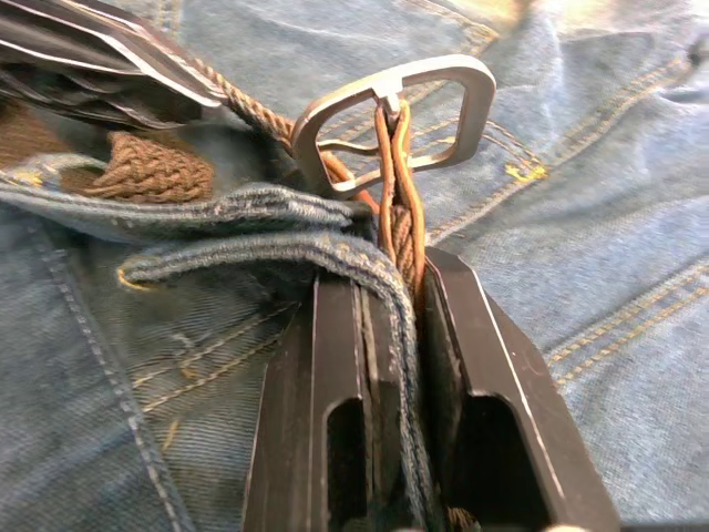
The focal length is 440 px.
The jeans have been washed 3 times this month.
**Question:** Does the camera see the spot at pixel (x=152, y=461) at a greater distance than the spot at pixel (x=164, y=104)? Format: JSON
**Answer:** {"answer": false}

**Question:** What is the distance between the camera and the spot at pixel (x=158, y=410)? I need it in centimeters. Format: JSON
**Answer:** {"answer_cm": 8.6}

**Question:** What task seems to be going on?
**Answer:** The gripper seems to be handling or removing a belt from a pair of jeans.

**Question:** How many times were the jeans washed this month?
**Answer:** 3 times

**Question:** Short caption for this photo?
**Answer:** Gripper holding a belt on jeans

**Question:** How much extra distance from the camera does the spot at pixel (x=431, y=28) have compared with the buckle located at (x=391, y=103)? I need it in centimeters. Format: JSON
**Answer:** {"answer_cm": 11.9}

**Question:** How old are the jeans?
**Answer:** Can't tell from the photo

